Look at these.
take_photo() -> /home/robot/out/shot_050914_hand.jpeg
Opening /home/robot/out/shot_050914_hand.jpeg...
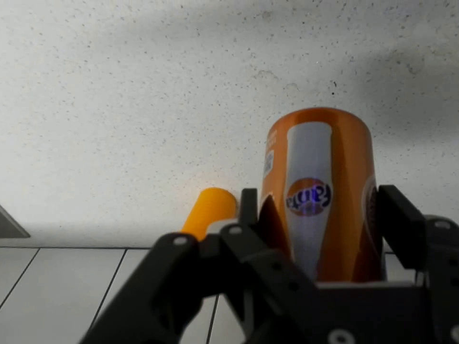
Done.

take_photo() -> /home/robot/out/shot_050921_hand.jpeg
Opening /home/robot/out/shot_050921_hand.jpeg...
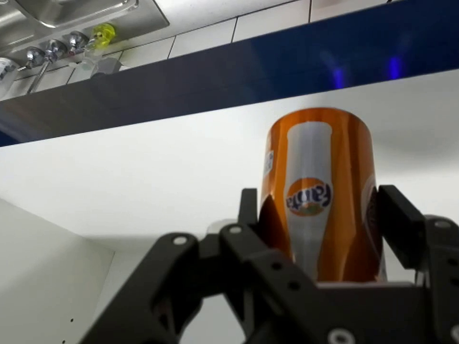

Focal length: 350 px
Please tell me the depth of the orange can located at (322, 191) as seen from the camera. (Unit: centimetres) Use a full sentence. The distance between the lens and the orange can located at (322, 191) is 13.2 centimeters.
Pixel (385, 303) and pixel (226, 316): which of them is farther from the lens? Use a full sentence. Comparing how far pixel (385, 303) and pixel (226, 316) are from the camera, the farther is pixel (226, 316).
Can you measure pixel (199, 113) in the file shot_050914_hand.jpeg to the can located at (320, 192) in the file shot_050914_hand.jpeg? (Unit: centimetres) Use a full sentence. Taking depth into account, pixel (199, 113) in the file shot_050914_hand.jpeg and the can located at (320, 192) in the file shot_050914_hand.jpeg are 29.1 centimeters apart.
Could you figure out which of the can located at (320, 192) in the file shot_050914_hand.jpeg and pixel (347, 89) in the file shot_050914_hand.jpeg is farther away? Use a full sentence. From the camera's viewpoint, the farther of the can located at (320, 192) in the file shot_050914_hand.jpeg and pixel (347, 89) in the file shot_050914_hand.jpeg is pixel (347, 89) in the file shot_050914_hand.jpeg.
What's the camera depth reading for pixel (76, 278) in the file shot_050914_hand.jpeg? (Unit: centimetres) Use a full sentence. The distance between the lens and pixel (76, 278) in the file shot_050914_hand.jpeg is 63.5 centimeters.
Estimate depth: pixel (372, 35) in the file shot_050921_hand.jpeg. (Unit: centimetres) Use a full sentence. The camera is separated from pixel (372, 35) in the file shot_050921_hand.jpeg by 22.2 centimeters.
